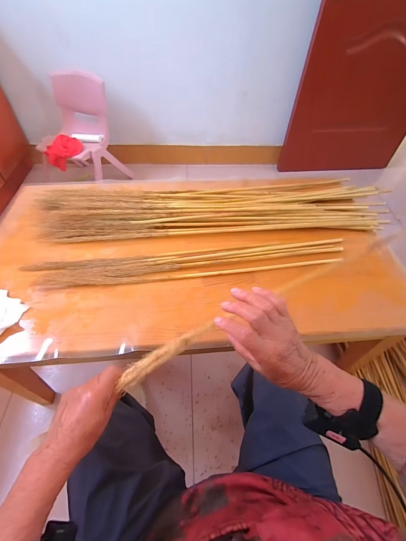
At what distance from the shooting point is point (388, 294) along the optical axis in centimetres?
60.3

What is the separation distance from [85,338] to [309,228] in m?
0.617

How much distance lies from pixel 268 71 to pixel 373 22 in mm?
456

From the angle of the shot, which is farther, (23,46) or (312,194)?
(23,46)

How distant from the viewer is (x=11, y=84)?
4.099 feet

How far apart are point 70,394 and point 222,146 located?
5.133ft

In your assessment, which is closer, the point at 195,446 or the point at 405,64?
the point at 195,446

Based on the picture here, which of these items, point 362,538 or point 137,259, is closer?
point 362,538

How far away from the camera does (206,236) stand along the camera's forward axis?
704 mm

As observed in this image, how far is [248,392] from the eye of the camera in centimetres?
52.5

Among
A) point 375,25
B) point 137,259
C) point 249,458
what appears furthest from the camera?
point 375,25

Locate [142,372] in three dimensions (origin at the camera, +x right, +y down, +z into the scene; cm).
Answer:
(-8.3, 14.1, 35.8)

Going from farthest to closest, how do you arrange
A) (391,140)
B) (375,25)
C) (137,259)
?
(391,140) → (375,25) → (137,259)

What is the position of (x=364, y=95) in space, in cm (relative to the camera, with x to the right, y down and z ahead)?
(82.6, -89.7, 133.0)

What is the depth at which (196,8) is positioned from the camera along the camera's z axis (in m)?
1.262

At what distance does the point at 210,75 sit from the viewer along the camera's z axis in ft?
4.605

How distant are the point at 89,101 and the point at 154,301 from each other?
111.5 cm

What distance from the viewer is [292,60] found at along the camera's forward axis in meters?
1.210

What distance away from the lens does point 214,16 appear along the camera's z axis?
1.266m

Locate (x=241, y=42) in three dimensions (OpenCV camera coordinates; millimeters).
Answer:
(191, -1131, 1289)

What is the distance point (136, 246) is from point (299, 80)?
1.175 metres

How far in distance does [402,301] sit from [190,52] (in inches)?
60.37

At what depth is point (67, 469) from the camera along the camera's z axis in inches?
11.78
